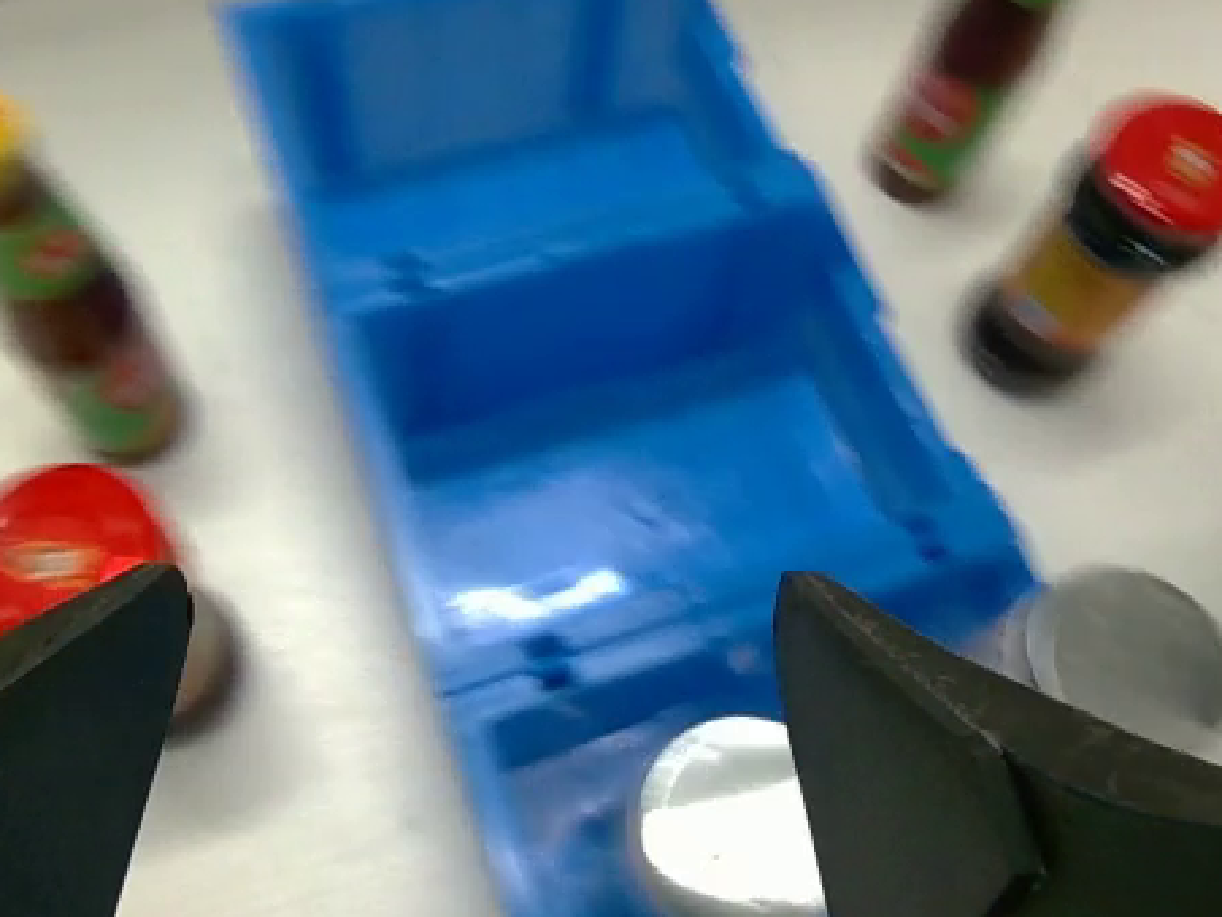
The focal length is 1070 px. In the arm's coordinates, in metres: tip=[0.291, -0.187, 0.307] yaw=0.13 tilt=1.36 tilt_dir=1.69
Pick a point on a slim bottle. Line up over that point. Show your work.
Slim bottle: at (993, 36)
Going straight down, the gripper lands at: (447, 864)
Error right in the image ≈ 0.225 m
Error up in the image ≈ 0.329 m
Image right, in the arm's axes = (cos(yaw), sin(yaw)) = (cos(0.13), sin(0.13)) = (0.992, 0.130)
Image up, in the arm's axes = (-sin(yaw), cos(yaw)) = (-0.130, 0.992)
Move = error right · image right + error up · image up = 0.225 · (0.992, 0.130) + 0.329 · (-0.130, 0.992) = (0.180, 0.356) m
Target = tip + move = (0.291, -0.187) + (0.180, 0.356) = (0.471, 0.169) m
Length of the move = √(0.180² + 0.356²) = 0.399 m
Already lined up (within 0.02 m)? 0.399 ≥ 0.02, so no
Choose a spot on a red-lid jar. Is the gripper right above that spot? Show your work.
Red-lid jar: at (66, 528)
Going straight down, the gripper lands at: (447, 864)
Error right in the image ≈ -0.118 m
Error up in the image ≈ 0.075 m
Image right, in the arm's axes = (cos(yaw), sin(yaw)) = (cos(0.13), sin(0.13)) = (0.992, 0.130)
Image up, in the arm's axes = (-sin(yaw), cos(yaw)) = (-0.130, 0.992)
Move = error right · image right + error up · image up = -0.118 · (0.992, 0.130) + 0.075 · (-0.130, 0.992) = (-0.127, 0.059) m
Target = tip + move = (0.291, -0.187) + (-0.127, 0.059) = (0.164, -0.128) m
Length of the move = √((-0.127)² + 0.059²) = 0.140 m
Lined up (within 0.02 m)? 0.140 ≥ 0.02, so no
